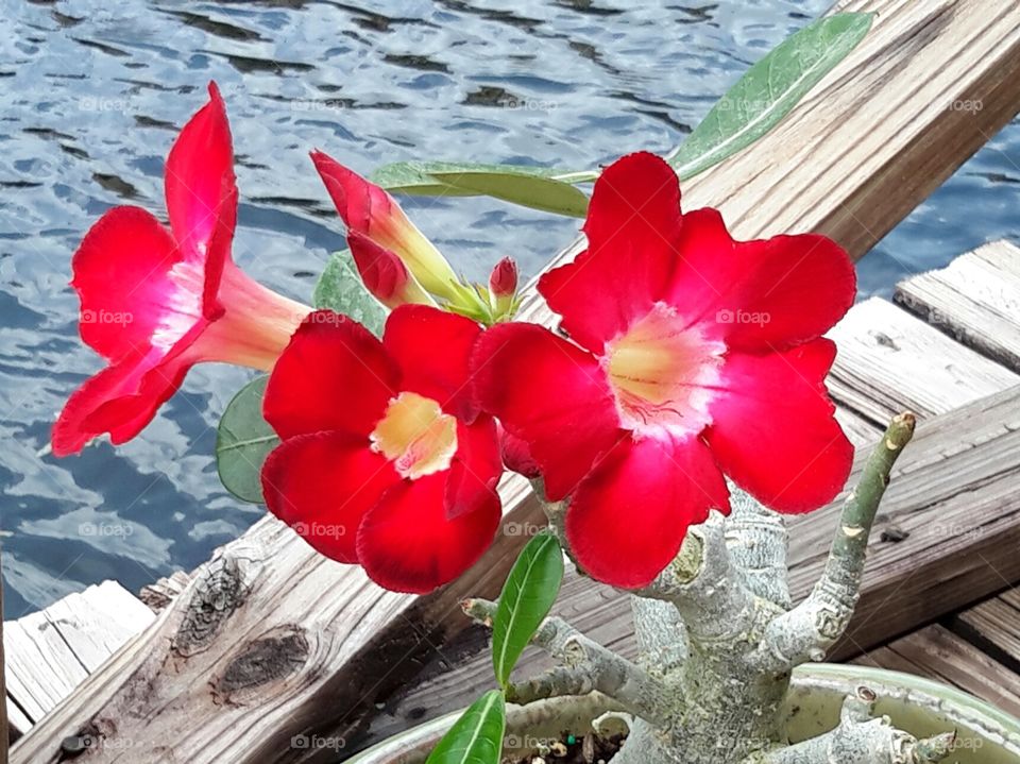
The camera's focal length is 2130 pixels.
Question: What distance separates the spot at (198, 159) from the camera?
Answer: Roughly 40.0 centimeters.

Question: How far back from the lens is the red petal at pixel (204, 185)?
Answer: Roughly 39.8 centimeters from the viewpoint.

Question: Which is nearest the camera out of the pointed red bud at pixel (386, 225) and the knot in wood at pixel (210, 606)?
Answer: It looks like the pointed red bud is nearer.

